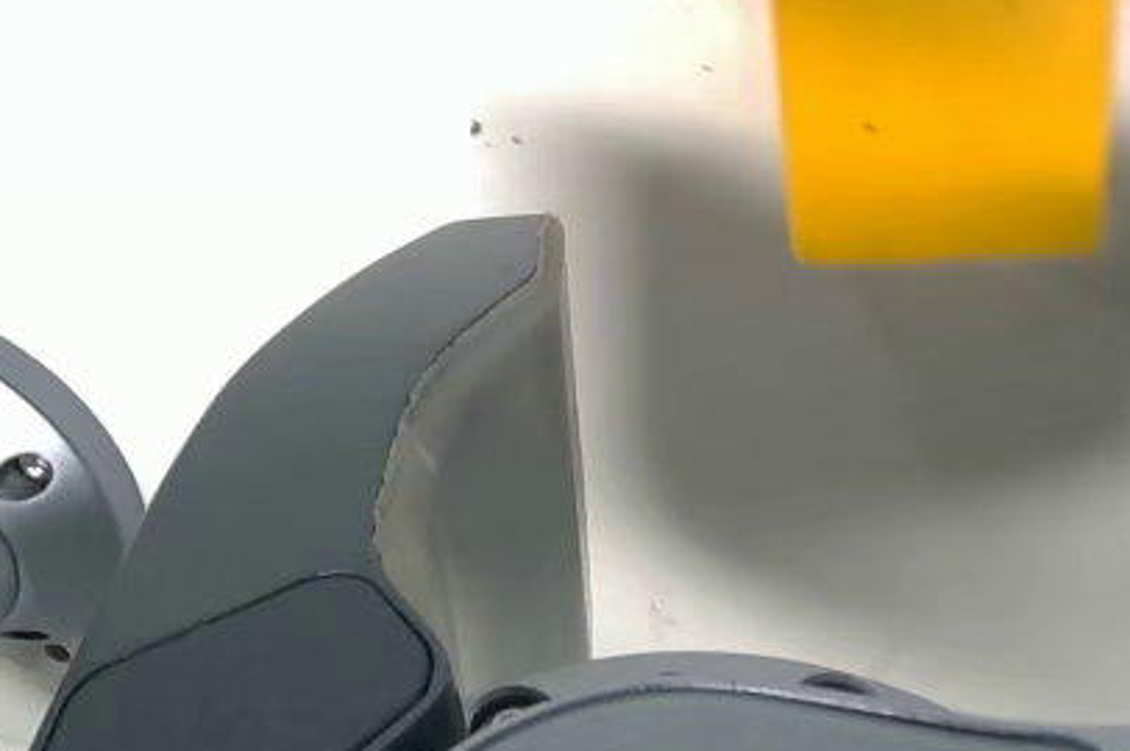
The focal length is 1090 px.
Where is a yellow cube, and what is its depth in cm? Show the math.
Position in the image: (939, 18)
Edge pixels: (781, 80), (1109, 64)
Apparent size = √((1109 - 781)² + (80 - 64)²) = 328 px
Actual size ≈ 3.9 cm
Distance = focal length · actual size / apparent size = 1090 · 3.9 / 328 = 13.0 cm
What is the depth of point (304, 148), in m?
0.21
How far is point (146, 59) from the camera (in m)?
0.21
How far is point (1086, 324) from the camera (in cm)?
19.0
